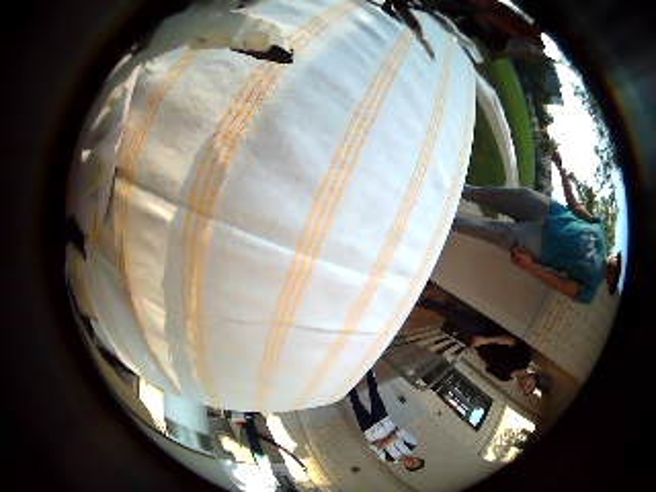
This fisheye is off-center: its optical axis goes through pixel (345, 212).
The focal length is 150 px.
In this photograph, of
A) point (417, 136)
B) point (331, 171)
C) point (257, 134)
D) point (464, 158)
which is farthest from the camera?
point (464, 158)

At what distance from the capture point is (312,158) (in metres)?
0.079

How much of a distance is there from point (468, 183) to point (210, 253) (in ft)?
7.279

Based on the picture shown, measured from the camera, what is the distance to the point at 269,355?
0.322ft

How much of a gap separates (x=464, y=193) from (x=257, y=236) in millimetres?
1425

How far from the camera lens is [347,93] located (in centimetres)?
7.5

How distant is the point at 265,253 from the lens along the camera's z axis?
0.264 ft

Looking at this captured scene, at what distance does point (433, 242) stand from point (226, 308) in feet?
0.629

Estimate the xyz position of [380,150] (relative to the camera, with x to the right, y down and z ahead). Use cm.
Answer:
(2.5, -5.1, 9.6)

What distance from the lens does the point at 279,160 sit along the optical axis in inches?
2.83

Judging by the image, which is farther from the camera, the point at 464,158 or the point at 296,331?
the point at 464,158

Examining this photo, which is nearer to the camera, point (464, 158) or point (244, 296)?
point (244, 296)

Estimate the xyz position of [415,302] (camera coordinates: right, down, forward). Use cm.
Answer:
(9.0, 9.4, 17.0)

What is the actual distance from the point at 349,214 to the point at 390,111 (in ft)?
0.263

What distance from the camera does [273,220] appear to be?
0.257 ft

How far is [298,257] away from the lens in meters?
0.090

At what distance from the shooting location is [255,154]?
0.215ft

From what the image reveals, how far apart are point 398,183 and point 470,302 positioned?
5.196 feet

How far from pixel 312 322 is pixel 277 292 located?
0.042 m

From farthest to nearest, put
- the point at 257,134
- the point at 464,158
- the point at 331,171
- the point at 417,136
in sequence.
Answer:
1. the point at 464,158
2. the point at 417,136
3. the point at 331,171
4. the point at 257,134

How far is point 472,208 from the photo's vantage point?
1.750 meters

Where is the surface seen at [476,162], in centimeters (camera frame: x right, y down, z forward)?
(174.7, -83.5, 151.4)

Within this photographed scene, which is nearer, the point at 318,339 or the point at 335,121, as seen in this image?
the point at 335,121
